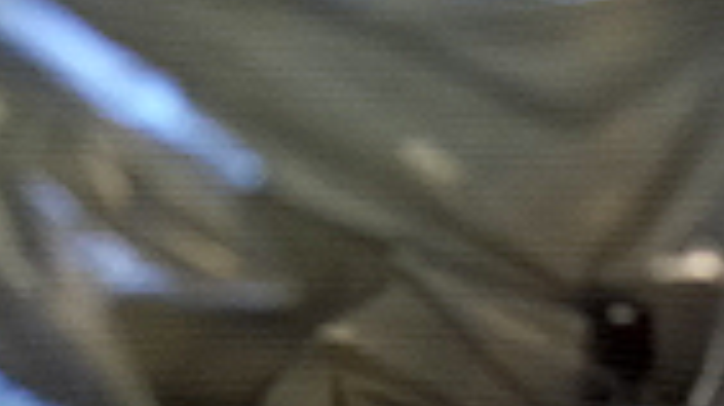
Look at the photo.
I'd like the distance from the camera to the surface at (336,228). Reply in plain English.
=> Somewhere near 0.130 m.
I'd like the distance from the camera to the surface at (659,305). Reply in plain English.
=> Somewhere near 0.127 m.
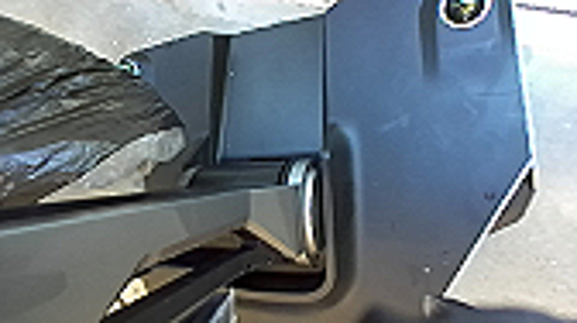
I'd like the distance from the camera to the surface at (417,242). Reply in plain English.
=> Somewhere near 0.369 m.
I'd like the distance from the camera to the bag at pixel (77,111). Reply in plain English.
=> Somewhere near 0.248 m.
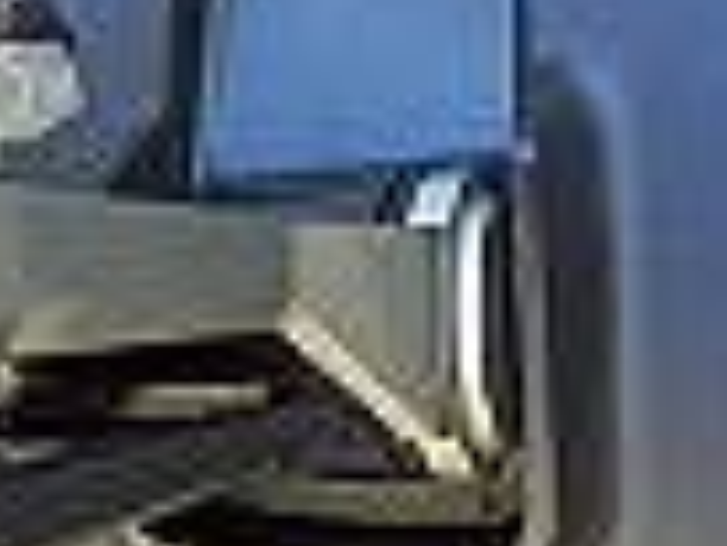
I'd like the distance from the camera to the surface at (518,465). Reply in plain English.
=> Somewhere near 0.383 m.
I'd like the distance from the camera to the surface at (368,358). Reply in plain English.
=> Somewhere near 0.321 m.
